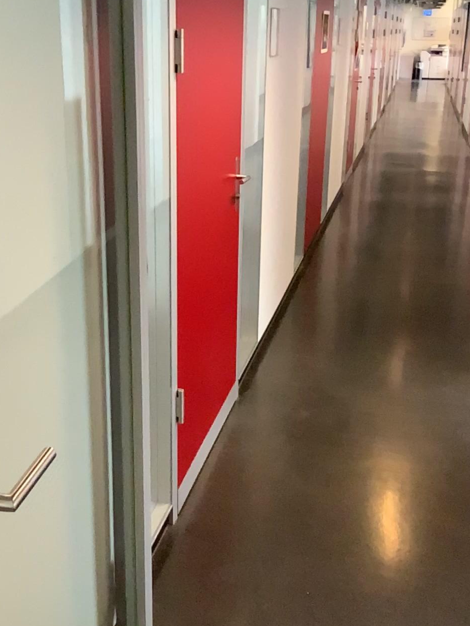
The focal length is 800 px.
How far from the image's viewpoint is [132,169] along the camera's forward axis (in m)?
1.67

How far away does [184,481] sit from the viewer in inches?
114

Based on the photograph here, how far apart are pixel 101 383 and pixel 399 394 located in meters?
2.24

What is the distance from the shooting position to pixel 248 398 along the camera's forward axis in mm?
3678

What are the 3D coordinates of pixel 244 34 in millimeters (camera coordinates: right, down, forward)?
(39, -1119, 3178)

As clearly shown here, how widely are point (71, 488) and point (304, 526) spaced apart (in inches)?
46.8

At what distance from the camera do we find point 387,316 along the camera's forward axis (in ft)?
15.5

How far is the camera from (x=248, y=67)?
130 inches

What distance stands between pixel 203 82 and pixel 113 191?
1067 millimetres

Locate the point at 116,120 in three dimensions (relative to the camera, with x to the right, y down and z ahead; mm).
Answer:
(-241, -394, 1622)

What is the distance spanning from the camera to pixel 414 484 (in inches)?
119

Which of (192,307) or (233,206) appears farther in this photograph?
(233,206)

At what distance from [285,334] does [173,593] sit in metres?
2.16

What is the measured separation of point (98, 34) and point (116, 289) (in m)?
0.53

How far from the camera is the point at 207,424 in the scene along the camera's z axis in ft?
10.3

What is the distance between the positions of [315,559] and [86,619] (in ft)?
2.89

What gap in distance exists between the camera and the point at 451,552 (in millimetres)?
2636

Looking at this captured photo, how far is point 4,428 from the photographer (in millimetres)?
1478

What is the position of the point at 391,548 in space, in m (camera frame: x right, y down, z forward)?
(0.51, 0.77, 2.66)
